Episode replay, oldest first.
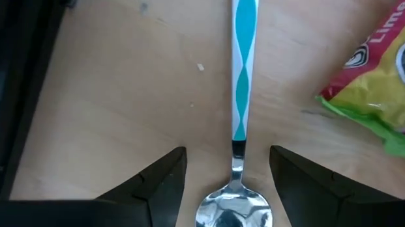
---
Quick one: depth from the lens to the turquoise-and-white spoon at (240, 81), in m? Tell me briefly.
I'd estimate 0.095 m.
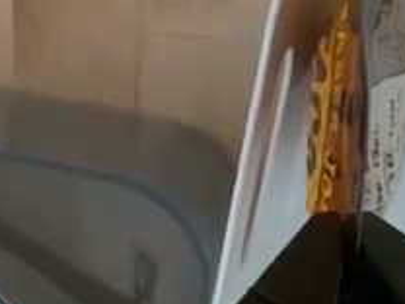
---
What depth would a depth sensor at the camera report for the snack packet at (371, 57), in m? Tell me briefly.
Roughly 0.109 m from the viewpoint.
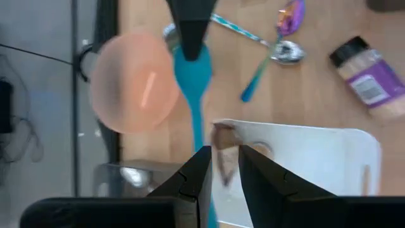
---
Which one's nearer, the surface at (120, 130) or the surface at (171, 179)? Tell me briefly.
The surface at (171, 179), I think.
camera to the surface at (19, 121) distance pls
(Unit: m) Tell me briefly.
Approximately 1.857 m.
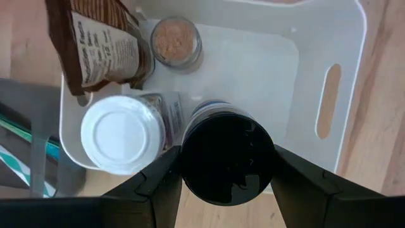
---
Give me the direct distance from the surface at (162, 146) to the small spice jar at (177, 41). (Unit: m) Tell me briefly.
Straight line: 0.081 m.
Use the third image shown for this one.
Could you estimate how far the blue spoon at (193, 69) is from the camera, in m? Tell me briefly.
0.187 m.
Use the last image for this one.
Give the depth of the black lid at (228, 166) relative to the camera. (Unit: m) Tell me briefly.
It's about 0.091 m away.
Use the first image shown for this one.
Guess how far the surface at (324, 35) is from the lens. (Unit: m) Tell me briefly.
Depth: 0.095 m.
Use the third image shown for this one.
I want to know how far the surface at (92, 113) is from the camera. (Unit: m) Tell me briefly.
Somewhere near 1.572 m.
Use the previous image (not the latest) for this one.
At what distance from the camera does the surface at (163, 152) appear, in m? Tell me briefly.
The camera is 0.393 m from the surface at (163, 152).
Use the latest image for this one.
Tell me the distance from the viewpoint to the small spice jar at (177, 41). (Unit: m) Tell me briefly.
0.151 m.
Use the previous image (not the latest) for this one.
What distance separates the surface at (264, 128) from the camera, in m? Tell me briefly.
Somewhere near 0.332 m.
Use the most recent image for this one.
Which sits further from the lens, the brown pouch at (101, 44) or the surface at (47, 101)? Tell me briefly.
I think the surface at (47, 101).
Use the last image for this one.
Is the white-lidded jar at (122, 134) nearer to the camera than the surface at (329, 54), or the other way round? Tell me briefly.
The white-lidded jar at (122, 134) is in front.
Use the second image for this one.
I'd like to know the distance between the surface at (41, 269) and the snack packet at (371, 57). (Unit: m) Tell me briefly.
Approximately 0.177 m.
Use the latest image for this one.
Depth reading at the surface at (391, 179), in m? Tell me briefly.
About 0.221 m.
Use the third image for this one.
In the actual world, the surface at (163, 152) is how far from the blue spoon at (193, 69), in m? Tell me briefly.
Just about 0.244 m.
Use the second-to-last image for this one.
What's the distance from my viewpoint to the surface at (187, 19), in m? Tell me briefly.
Maybe 0.168 m.
